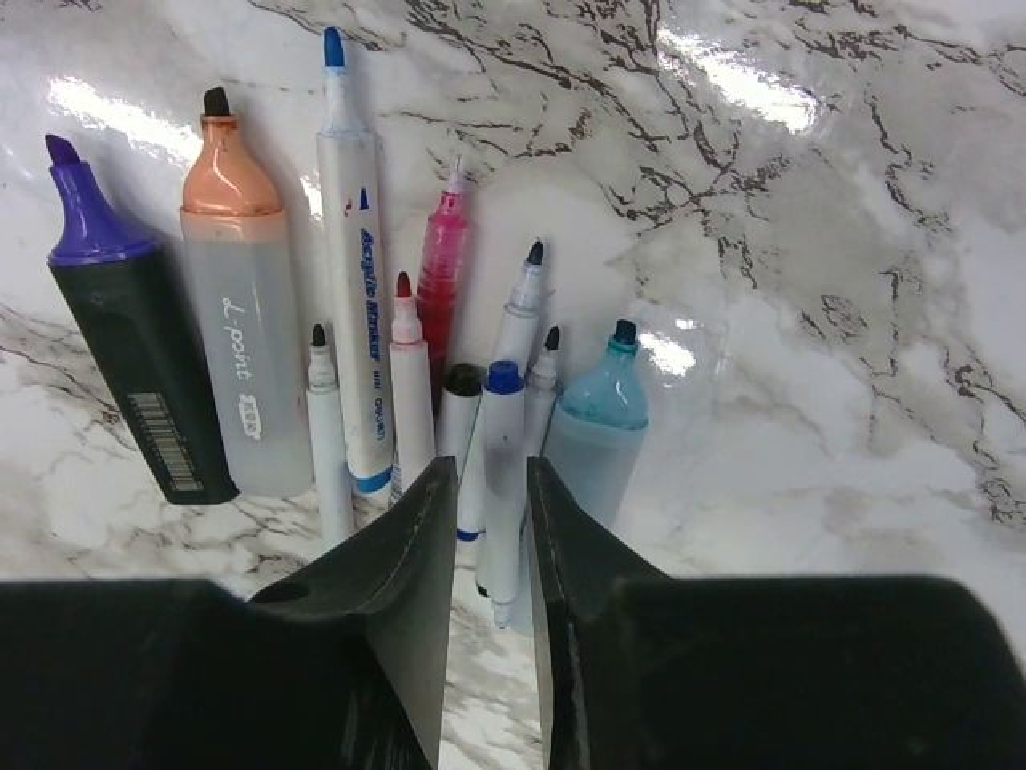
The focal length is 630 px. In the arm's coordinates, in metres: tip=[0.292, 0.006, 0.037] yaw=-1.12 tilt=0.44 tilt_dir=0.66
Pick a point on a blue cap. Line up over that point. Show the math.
Blue cap: pixel (504, 380)
Going straight down, the gripper lands at: (498, 441)
Gap right in the image ≈ 0.002 m
Gap up in the image ≈ 0.017 m
Image right, in the arm's axes = (cos(yaw), sin(yaw)) = (cos(-1.12), sin(-1.12)) = (0.436, -0.900)
Image up, in the arm's axes = (-sin(yaw), cos(yaw)) = (0.900, 0.436)
Move = gap right · image right + gap up · image up = 0.002 · (0.436, -0.900) + 0.017 · (0.900, 0.436) = (0.016, 0.006) m
New position = tip + move = (0.292, 0.006) + (0.016, 0.006) = (0.308, 0.012) m
Length of the move = √(0.016² + 0.006²) = 0.017 m
Lined up to begin with (within 0.02 m)? 0.017 < 0.02, so yes
